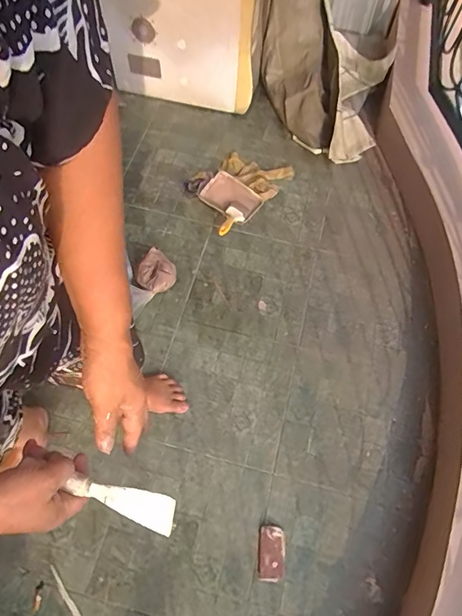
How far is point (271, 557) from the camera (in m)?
0.99
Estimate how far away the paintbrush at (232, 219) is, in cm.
134.1
